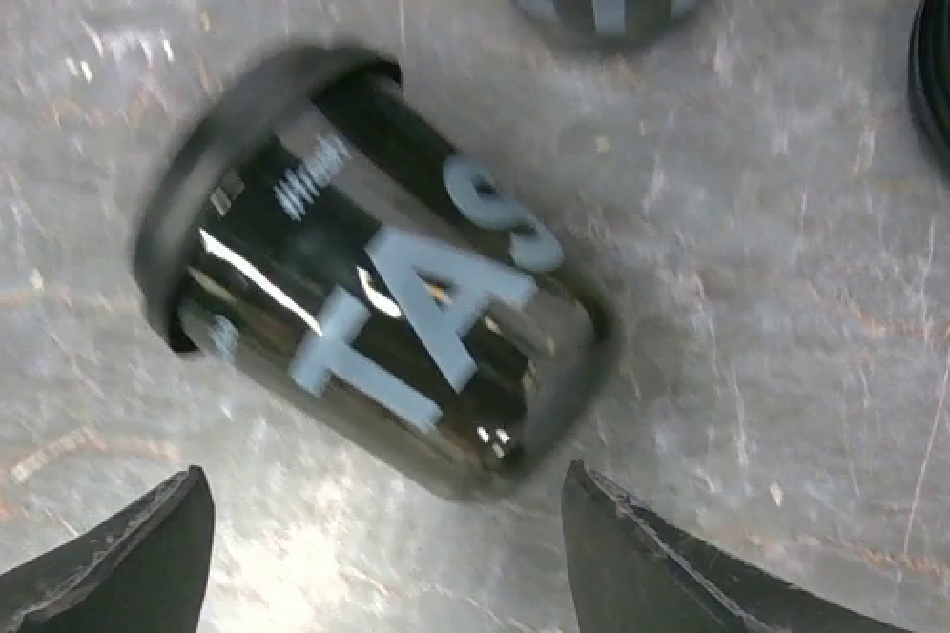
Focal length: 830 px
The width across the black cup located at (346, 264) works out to 6.8 centimetres.
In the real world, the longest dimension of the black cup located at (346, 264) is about 10.2 centimetres.
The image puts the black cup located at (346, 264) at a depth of 17.0 centimetres.
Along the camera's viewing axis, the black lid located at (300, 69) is 17.7 centimetres out.
